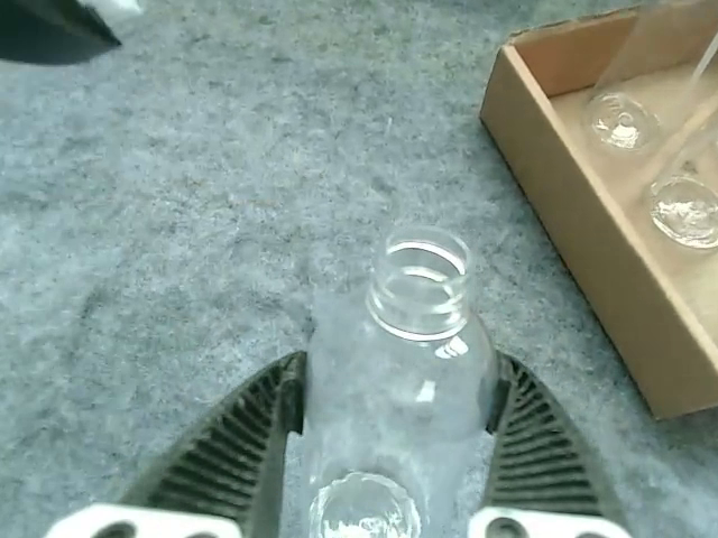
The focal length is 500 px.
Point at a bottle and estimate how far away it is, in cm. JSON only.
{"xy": [402, 369], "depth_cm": 10.3}
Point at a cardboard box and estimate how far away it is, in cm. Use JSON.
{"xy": [649, 286], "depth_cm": 16.8}
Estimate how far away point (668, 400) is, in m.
0.176
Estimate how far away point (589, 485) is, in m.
0.082
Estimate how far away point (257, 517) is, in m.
0.081
